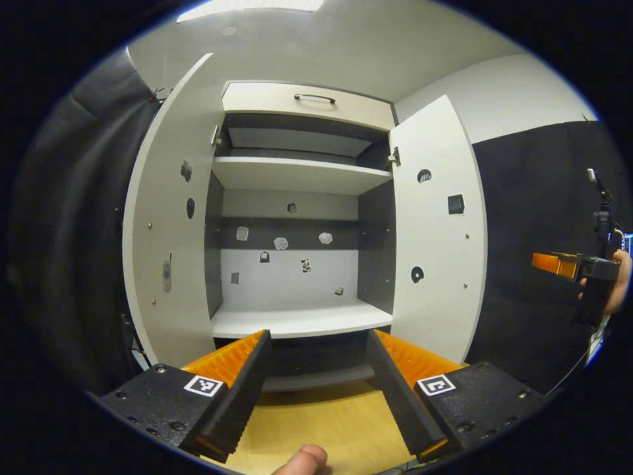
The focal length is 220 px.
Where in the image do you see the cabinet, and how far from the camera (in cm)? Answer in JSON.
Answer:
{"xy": [295, 191], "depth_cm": 71.2}

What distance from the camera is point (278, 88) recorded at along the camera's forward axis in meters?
0.437

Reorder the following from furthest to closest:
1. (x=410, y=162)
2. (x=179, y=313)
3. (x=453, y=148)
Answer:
(x=410, y=162) → (x=453, y=148) → (x=179, y=313)

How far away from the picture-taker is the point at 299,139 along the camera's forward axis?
0.618 metres

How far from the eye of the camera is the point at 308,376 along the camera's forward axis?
468 millimetres

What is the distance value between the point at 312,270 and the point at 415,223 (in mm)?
396

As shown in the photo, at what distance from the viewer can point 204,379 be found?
6.4cm

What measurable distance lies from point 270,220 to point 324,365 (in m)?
0.556

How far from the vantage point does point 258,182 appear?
1.993 ft

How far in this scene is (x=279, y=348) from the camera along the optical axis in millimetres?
630

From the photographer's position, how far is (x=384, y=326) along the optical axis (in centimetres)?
51.0

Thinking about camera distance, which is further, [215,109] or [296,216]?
[296,216]

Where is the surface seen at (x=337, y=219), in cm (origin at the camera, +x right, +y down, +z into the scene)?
(7.3, -7.3, 74.1)

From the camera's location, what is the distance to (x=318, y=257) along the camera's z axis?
717 mm

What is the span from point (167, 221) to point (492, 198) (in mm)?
1254

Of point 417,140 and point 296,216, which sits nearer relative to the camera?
point 417,140

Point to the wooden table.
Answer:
(328, 423)

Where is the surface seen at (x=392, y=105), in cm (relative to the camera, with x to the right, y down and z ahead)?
(24.0, -47.9, 51.8)

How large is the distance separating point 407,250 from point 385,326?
250 mm
